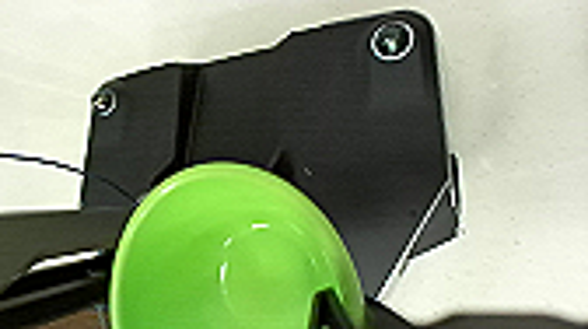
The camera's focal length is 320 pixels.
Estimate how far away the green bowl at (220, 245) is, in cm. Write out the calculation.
Physical size ≈ 11.1 cm
Edge pixels: (120, 245), (344, 245)
Size in pixels = 344 − 120 = 224 px
Distance from the camera = focal length × physical size / size in pixels = 320 × 11.1 / 224 = 15.9 cm
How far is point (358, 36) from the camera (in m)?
0.45
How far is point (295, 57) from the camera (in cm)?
47.5
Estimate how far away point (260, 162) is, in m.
0.50
